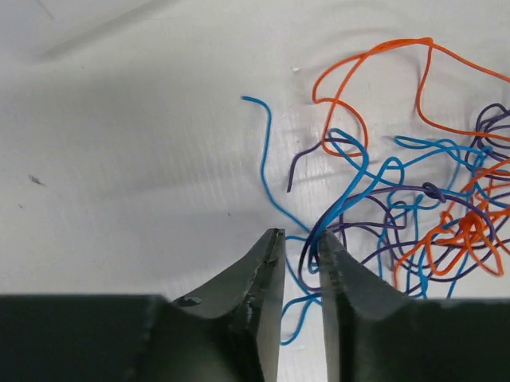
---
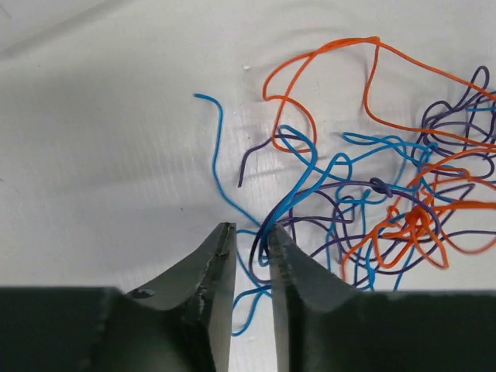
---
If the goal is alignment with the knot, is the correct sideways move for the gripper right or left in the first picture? right
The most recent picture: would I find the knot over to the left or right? right
